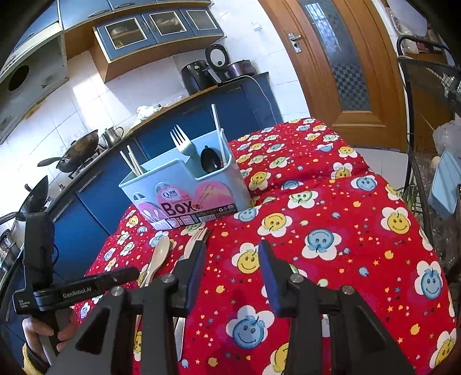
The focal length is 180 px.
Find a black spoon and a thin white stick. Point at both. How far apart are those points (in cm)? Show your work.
Black spoon: at (210, 161), depth ≈ 25.6 cm
Thin white stick: at (216, 123), depth ≈ 22.8 cm
Gap across the image ≈ 5.2 cm
Depth gap = 25.6 - 22.8 = 2.8 cm
Distance = sqrt(gap across the image^2 + depth gap^2) = sqrt(5.2^2 + 2.8^2) = 5.9 cm
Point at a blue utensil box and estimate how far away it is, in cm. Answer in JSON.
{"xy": [170, 197], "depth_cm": 24.3}
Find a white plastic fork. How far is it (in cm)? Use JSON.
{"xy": [186, 147], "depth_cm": 25.6}
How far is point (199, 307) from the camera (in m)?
0.15
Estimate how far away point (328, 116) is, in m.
1.16
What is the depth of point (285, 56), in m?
1.02
